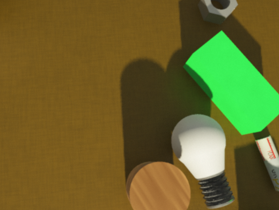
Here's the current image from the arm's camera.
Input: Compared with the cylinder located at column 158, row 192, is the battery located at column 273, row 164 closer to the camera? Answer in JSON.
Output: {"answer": false}
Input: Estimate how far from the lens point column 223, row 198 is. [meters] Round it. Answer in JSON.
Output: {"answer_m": 0.23}
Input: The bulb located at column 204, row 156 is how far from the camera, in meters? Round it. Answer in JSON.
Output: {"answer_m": 0.23}
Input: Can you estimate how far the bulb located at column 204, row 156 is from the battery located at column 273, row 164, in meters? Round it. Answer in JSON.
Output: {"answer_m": 0.08}
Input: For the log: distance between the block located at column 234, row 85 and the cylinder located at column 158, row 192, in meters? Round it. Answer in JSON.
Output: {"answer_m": 0.11}
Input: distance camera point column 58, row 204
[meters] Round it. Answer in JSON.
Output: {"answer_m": 0.25}
